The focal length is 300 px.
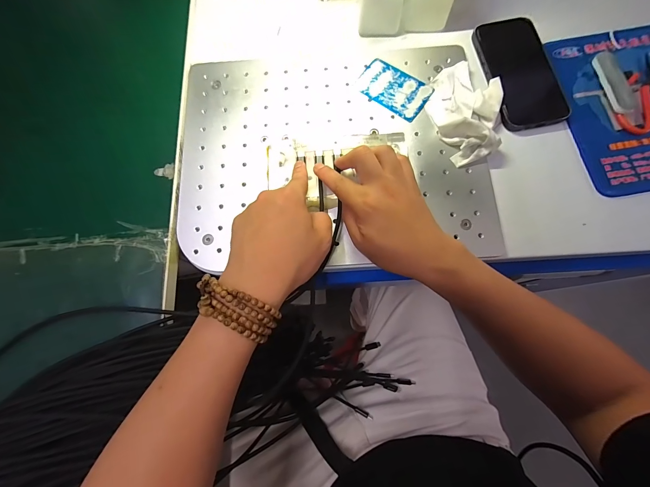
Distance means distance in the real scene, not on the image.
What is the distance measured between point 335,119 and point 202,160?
162 mm

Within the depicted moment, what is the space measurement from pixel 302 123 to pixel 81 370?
32.4cm

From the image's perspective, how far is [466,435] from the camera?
0.38 m

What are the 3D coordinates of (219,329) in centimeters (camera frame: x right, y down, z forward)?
(-7.3, 5.9, 20.7)

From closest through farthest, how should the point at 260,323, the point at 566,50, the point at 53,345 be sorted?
the point at 260,323 → the point at 53,345 → the point at 566,50

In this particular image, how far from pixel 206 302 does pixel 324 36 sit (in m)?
0.37

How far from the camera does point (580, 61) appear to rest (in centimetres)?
35.9

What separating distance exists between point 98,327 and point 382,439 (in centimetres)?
36.5

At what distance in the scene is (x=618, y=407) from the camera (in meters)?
0.26

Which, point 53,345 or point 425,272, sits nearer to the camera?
point 425,272

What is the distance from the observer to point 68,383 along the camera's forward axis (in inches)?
9.87

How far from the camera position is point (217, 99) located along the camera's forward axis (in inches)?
14.26

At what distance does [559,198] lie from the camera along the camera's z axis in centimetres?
32.4

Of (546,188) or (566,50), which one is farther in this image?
(566,50)

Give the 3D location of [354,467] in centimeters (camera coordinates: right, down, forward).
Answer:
(3.7, 28.2, 37.5)

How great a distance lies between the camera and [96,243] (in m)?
0.31

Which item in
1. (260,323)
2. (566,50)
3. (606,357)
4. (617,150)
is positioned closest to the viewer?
(260,323)

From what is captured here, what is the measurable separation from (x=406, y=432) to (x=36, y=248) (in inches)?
18.93

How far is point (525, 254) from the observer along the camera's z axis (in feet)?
1.02

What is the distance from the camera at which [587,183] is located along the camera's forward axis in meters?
0.33

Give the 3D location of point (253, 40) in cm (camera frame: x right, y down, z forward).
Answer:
(-9.3, -26.4, 38.8)

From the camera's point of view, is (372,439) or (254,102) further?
(372,439)

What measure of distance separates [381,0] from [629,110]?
0.30 metres
